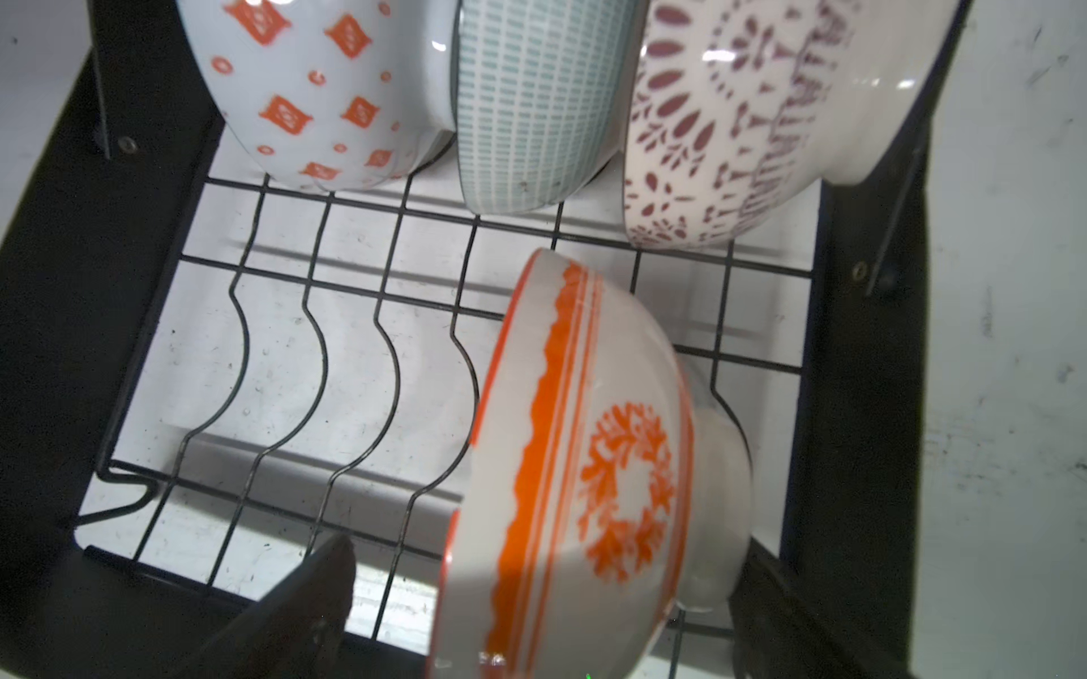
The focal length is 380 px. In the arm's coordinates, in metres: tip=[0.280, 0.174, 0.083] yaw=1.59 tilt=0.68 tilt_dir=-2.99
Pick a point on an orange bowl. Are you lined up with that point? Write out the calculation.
Orange bowl: pixel (587, 470)
Where the gripper would land if it went straight down: (559, 496)
Gap right in the image: about 0.010 m
Gap up in the image: about 0.023 m
Image right, in the arm's axes = (cos(yaw), sin(yaw)) = (cos(1.59), sin(1.59)) = (-0.019, 1.000)
Image up, in the arm's axes = (-sin(yaw), cos(yaw)) = (-1.000, -0.019)
Move = gap right * image right + gap up * image up = 0.010 * (-0.019, 1.000) + 0.023 * (-1.000, -0.019) = (-0.023, 0.010) m
Target = tip + move = (0.280, 0.174) + (-0.023, 0.010) = (0.257, 0.184) m
Length of the move = sqrt((-0.023)^2 + 0.010^2) = 0.025 m
Lined up (within 0.02 m)? 0.025 >= 0.02, so no
